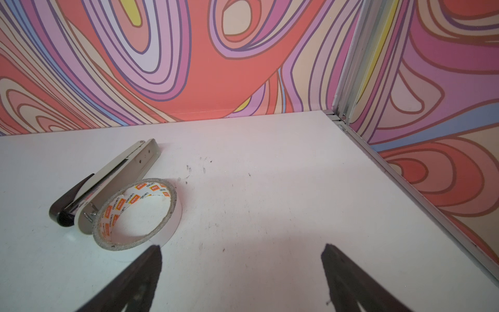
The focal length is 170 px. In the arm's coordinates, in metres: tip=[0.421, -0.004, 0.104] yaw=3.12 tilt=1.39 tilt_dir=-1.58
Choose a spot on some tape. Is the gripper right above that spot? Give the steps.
Tape: at (125, 233)
Spot straight below the gripper: (241, 310)
Error right in the picture ≈ -0.137 m
Error up in the picture ≈ 0.069 m
Picture right, in the arm's axes = (cos(yaw), sin(yaw)) = (cos(3.12), sin(3.12)) = (-1.000, 0.022)
Picture up, in the arm's axes = (-sin(yaw), cos(yaw)) = (-0.022, -1.000)
Move = error right × picture right + error up × picture up = -0.137 × (-1.000, 0.022) + 0.069 × (-0.022, -1.000) = (0.135, -0.072) m
Goal = tip + move = (0.421, -0.004) + (0.135, -0.072) = (0.556, -0.076) m
Distance to move = √(0.135² + (-0.072)²) = 0.153 m
Lined up (within 0.02 m)? 0.153 ≥ 0.02, so no
